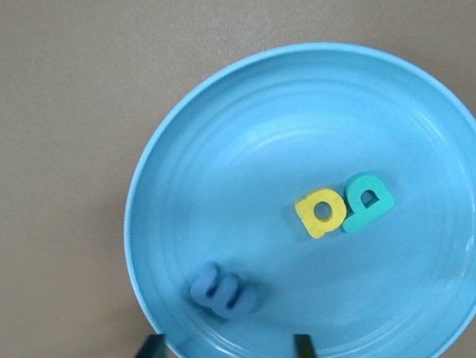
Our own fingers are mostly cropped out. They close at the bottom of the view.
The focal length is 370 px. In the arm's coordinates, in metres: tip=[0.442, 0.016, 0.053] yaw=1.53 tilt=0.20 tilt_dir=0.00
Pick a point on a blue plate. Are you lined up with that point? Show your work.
Blue plate: pixel (294, 120)
Spot straight below the gripper: (233, 294)
Gap right in the picture ≈ 0.035 m
Gap up in the picture ≈ 0.098 m
Picture right, in the arm's axes = (cos(yaw), sin(yaw)) = (cos(1.53), sin(1.53)) = (0.041, 0.999)
Picture up, in the arm's axes = (-sin(yaw), cos(yaw)) = (-0.999, 0.041)
Move = gap right · picture right + gap up · picture up = 0.035 · (0.041, 0.999) + 0.098 · (-0.999, 0.041) = (-0.096, 0.039) m
Goal = tip + move = (0.442, 0.016) + (-0.096, 0.039) = (0.346, 0.055) m
Distance to move = √((-0.096)² + 0.039²) = 0.104 m
Lined up (within 0.02 m)? 0.104 ≥ 0.02, so no
